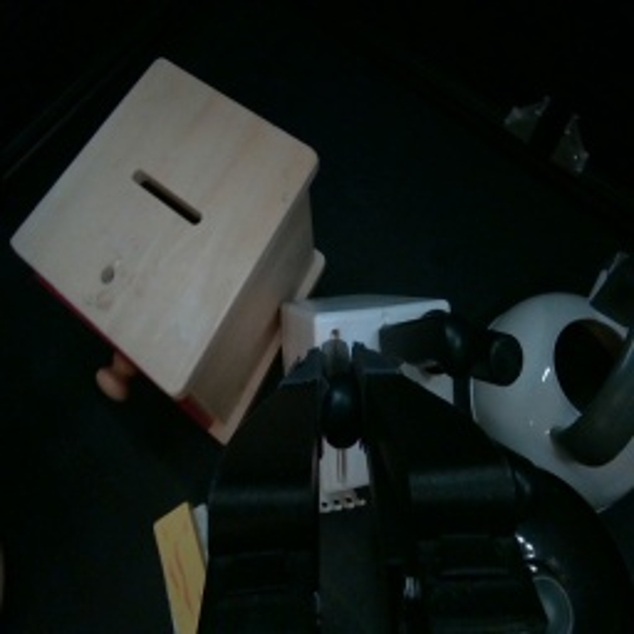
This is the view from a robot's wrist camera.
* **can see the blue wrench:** No
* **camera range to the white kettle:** 0.271 m
